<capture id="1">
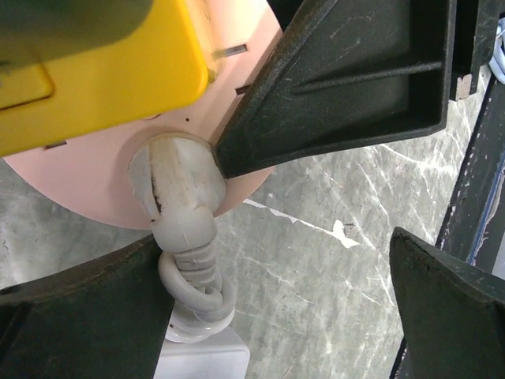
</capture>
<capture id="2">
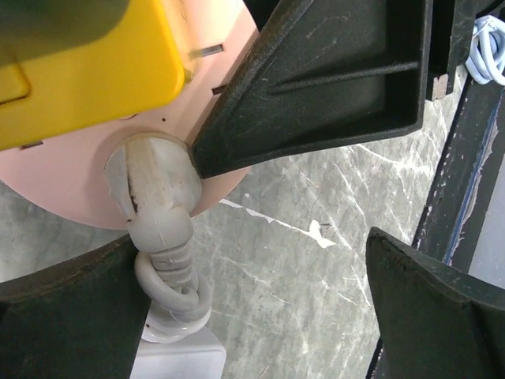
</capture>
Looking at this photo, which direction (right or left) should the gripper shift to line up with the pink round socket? left
